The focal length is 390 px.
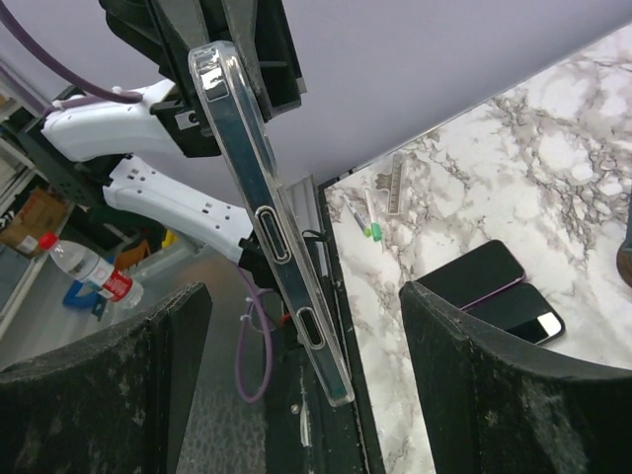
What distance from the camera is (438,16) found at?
635mm

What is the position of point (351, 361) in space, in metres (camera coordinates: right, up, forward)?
(0.041, -0.158, 0.501)

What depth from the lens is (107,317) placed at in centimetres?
88.1

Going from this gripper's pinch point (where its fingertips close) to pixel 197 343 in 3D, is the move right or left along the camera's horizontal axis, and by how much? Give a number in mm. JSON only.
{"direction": "left", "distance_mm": 35}

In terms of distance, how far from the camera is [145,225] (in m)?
2.616

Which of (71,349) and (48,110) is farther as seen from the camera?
(48,110)

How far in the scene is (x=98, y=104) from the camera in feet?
1.317

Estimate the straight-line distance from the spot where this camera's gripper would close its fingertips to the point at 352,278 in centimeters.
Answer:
44.2

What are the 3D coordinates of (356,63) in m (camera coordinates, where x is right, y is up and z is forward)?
(0.066, 0.308, 0.673)

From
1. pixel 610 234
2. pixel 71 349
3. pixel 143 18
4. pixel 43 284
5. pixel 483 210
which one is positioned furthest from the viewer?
pixel 43 284

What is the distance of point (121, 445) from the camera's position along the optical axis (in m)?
0.082

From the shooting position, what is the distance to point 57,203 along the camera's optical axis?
7.464 ft

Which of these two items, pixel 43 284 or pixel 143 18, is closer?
pixel 143 18

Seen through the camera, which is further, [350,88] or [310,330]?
[350,88]

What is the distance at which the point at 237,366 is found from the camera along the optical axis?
58.3 centimetres

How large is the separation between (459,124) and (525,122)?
112 mm

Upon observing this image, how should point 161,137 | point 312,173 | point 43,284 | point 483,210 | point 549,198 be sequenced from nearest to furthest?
1. point 161,137
2. point 549,198
3. point 483,210
4. point 312,173
5. point 43,284

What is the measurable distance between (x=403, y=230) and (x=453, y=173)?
4.94 inches

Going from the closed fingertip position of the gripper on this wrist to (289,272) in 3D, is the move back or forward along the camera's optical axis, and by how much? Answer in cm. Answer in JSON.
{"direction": "back", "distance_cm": 1.9}

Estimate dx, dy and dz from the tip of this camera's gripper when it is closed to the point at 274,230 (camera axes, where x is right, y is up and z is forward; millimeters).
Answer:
(-8, 22, -27)

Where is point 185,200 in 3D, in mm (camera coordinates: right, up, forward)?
(-180, 52, 520)

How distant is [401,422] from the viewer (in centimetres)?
41.8

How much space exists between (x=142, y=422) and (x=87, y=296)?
2.864m

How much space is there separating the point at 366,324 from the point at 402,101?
1.437 ft

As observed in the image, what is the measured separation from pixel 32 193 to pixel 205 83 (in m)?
2.630

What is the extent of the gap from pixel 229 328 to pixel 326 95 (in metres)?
0.448

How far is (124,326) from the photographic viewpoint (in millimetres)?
97
